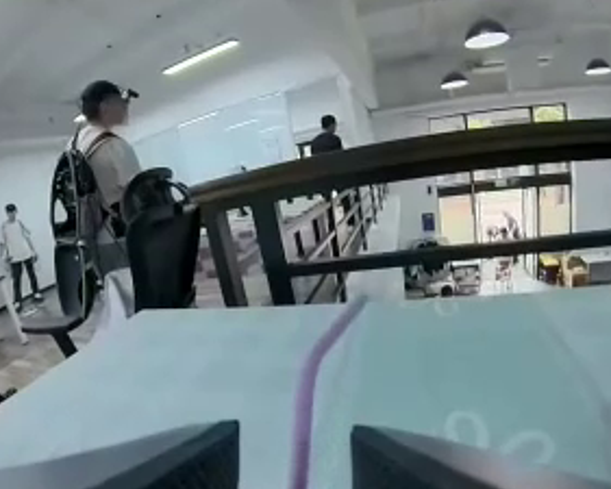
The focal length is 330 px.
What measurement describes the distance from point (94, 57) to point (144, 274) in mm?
5297

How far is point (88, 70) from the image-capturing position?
4.551 m

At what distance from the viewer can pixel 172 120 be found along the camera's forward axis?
5308 mm

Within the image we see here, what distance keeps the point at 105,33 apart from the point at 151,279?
15.780 ft

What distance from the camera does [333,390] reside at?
358mm

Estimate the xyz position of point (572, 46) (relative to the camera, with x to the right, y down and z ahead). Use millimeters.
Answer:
(5109, -3901, 4842)

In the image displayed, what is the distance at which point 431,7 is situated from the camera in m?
4.632

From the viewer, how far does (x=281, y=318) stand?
580 mm

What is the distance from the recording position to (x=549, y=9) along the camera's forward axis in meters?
4.384

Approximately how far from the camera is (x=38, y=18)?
2.841 m

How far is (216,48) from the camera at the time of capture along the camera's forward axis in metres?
3.985

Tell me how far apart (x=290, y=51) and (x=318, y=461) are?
5442 millimetres

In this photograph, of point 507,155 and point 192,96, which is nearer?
point 507,155

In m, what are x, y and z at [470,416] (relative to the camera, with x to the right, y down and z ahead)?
(0.157, 0.161, 0.268)

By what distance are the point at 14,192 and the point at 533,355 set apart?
21.799ft

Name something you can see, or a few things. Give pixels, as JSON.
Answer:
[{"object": "purple straw", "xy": [301, 477]}]

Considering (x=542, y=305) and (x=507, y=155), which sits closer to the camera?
(x=542, y=305)
